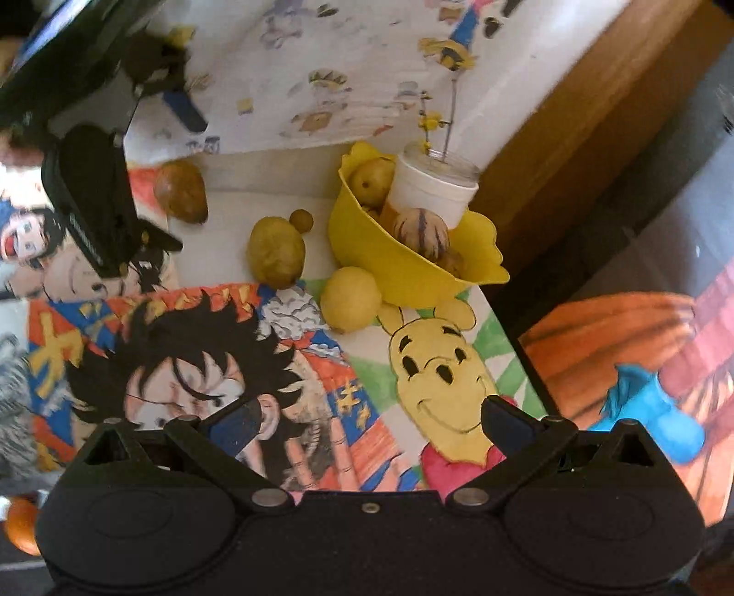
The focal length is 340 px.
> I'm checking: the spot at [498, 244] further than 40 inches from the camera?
nope
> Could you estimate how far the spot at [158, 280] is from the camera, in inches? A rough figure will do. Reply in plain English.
Somewhere near 10 inches.
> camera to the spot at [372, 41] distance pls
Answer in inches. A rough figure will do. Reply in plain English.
It's roughly 9 inches from the lens.
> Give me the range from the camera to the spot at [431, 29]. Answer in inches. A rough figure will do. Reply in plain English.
About 10 inches.
